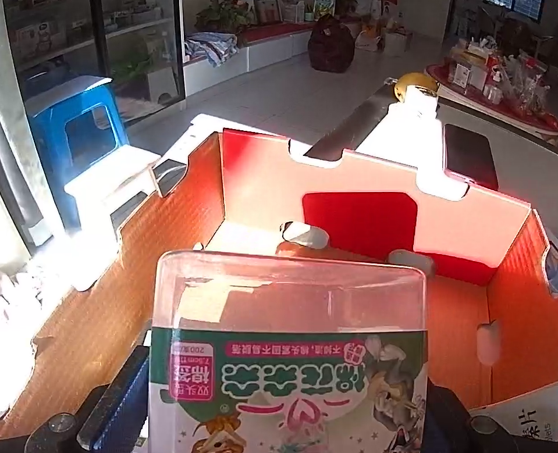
9.6 metres: is point (444, 50) farther than that from the camera? Return a boolean.
Answer: false
From this vantage point, how far off is point (361, 406)?
Answer: approximately 0.07 metres
What's the depth to point (269, 88)?
Answer: approximately 2.13 metres
What's farther from the viewpoint: point (162, 126) or point (476, 19)?
Answer: point (476, 19)
Could you tell me how far apart point (482, 278) and point (548, 164) really are?
Answer: approximately 0.40 metres
